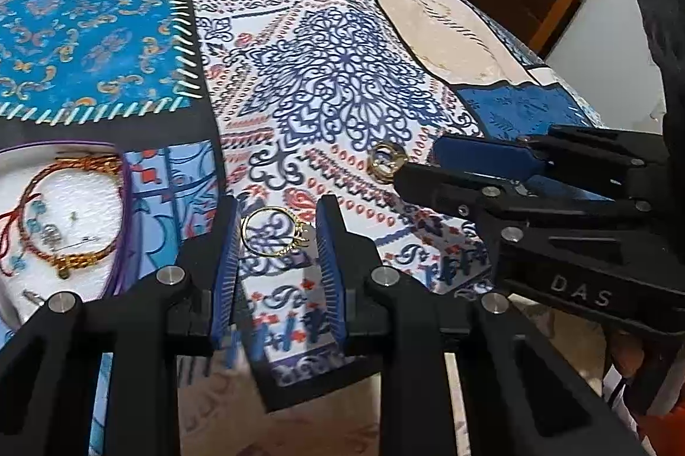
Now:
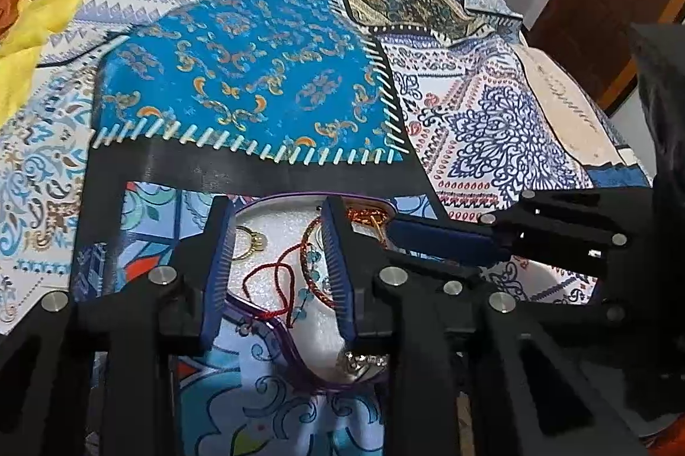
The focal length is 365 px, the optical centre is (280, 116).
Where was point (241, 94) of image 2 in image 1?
[33, 67]
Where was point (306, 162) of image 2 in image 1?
[81, 121]
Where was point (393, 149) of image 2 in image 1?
[181, 96]
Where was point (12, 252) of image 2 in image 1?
out of view
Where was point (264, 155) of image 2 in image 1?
[41, 120]
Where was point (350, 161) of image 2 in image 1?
[127, 114]
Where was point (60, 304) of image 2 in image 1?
on the gripper
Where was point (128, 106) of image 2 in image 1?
out of view
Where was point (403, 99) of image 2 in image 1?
[207, 43]
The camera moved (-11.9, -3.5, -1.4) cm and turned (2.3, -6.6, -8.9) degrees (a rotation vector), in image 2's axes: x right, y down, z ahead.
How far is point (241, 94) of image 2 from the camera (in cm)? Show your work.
Same point in image 1: (33, 67)
Lens distortion: too large to triangulate
Depth ≈ 25.3 cm
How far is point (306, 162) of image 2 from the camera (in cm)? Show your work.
Same point in image 1: (81, 121)
Lens distortion: too large to triangulate
Depth ≈ 23.4 cm
